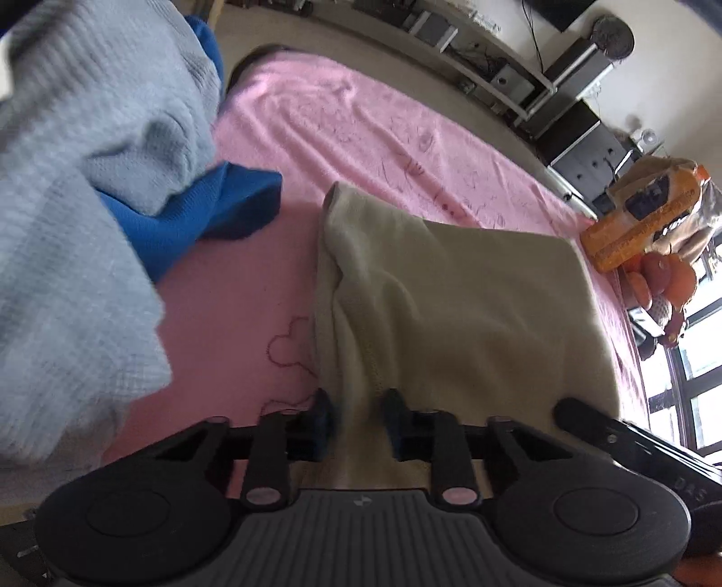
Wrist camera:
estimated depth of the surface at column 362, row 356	5.9 in
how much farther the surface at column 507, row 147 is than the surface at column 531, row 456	65.5 in
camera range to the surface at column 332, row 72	13.5 in
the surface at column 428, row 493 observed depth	2.4 in
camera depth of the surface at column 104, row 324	2.6 in
